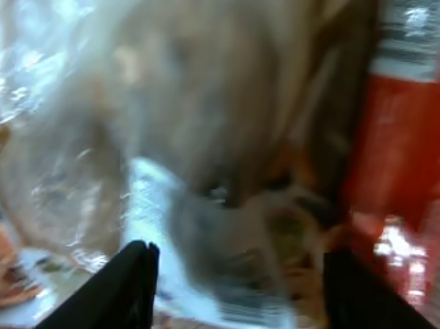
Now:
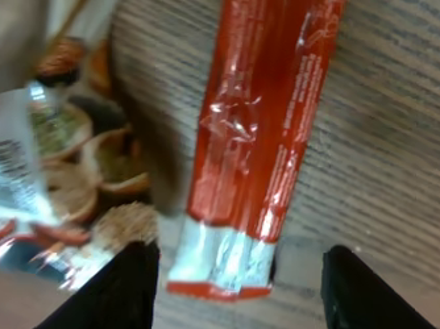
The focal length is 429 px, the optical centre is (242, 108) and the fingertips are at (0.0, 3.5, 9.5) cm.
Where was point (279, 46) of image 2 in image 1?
[411, 188]
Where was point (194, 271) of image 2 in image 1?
out of view
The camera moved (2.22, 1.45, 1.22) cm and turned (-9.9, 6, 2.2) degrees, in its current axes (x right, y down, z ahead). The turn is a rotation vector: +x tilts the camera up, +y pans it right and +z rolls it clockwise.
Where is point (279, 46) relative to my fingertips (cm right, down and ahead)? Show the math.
Match in image 1: (411, 188)
Lens distortion: small
With the camera's turn undone = (411, 188) rotated by (9.9, -6, -2.2) degrees = (360, 106)
Shift in x = 360 - 279 = 81 px
Pixels from centre = 360 - 242 = 118 px
Depth = (focal length × move right - pixels from centre × move ahead) / shift = (429 × 2.22 - 118 × 1.22) / 81 = (952.38 - 143.96) / 81 = 808.42 / 81 = 10.0 cm
Right of the camera = (x - centre x) × depth / focal length = (279 - 242) × 10.0 / 429 = 0.9 cm
Down from the camera = (y - centre y) × depth / focal length = (46 - 108) × 10.0 / 429 = -1.4 cm
Offset = (right, down, depth) - fingertips = (0.9, -1.4, 10.0) - (0.0, 3.5, 9.5) = (0.9, -4.9, 0.5) cm
Between the fingers? no
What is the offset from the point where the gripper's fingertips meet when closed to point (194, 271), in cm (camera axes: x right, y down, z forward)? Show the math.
Match in image 1: out of view, so can't triangulate
Depth ≈ 12.8 cm
Right of the camera = (x - centre x) × depth / focal length = (194 - 242) × 12.8 / 429 = -1.4 cm
Down from the camera = (y - centre y) × depth / focal length = (271 - 108) × 12.8 / 429 = 4.9 cm
Offset = (right, down, depth) - fingertips = (-1.4, 4.9, 12.8) - (0.0, 3.5, 9.5) = (-1.4, 1.4, 3.3) cm
Between the fingers? no
